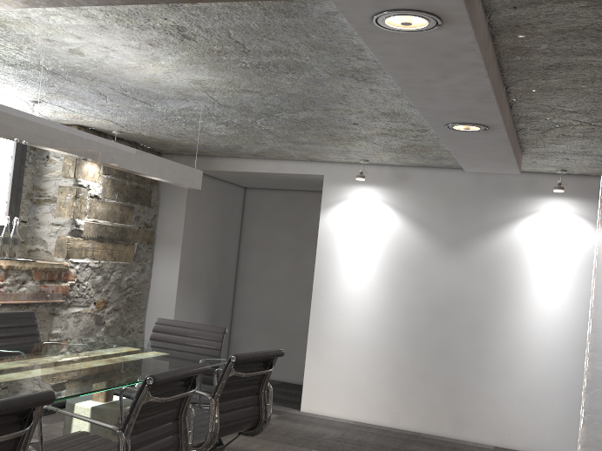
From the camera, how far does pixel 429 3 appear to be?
216 centimetres

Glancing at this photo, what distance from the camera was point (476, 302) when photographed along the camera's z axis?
6217 mm

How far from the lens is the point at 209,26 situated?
3.02m

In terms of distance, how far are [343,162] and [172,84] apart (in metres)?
2.70

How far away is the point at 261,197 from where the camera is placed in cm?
832

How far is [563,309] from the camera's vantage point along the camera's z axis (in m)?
6.02

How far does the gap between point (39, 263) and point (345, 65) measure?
10.1ft

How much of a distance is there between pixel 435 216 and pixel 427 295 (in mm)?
647

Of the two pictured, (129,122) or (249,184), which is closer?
(129,122)

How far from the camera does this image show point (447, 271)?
20.7 ft

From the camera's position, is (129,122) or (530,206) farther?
(530,206)

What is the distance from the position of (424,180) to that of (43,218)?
307 cm

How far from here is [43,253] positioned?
5.90 meters

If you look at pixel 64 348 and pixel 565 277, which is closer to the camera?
pixel 64 348

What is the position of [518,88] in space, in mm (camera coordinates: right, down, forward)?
(984, -622, 3575)

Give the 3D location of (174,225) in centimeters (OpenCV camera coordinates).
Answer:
(-117, 0, 710)

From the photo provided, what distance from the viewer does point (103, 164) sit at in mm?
3577

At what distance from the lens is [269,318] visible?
26.9ft

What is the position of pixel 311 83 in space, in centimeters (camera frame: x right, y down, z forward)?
(5, -70, 383)

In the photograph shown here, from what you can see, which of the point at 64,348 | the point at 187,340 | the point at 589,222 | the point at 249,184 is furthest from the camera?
the point at 249,184

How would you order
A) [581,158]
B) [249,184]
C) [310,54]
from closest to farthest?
[310,54] < [581,158] < [249,184]

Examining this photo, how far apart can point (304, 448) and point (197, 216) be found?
279cm

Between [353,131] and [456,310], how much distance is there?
1.99m
